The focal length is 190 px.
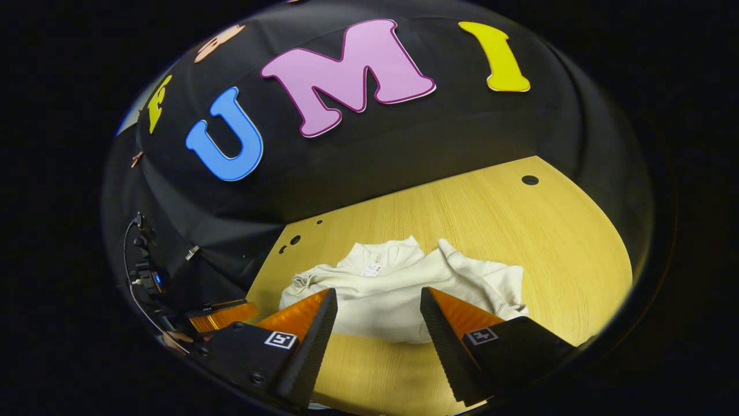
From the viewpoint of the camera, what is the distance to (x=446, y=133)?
1.427ft

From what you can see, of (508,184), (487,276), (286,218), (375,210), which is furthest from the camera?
(286,218)

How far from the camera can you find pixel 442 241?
368 millimetres

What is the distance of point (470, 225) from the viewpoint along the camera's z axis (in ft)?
1.30

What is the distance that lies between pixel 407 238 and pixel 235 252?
2.914 feet

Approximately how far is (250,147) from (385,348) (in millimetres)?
634

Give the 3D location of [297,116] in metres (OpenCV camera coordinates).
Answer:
(-0.183, -0.273, 0.379)

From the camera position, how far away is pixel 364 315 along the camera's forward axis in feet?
1.01

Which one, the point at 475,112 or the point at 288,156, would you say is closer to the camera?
the point at 475,112

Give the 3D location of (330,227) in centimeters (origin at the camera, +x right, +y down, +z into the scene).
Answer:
(-14.4, 5.9, 64.9)

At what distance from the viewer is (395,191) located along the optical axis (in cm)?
63.5

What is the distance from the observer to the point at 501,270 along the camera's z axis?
0.24m

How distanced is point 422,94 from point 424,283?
472 mm

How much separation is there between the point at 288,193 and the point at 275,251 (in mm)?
299

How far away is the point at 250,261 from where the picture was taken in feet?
2.72

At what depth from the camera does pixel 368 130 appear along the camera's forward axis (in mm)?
432

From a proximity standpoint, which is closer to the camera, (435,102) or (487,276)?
(487,276)

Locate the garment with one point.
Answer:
(405, 283)
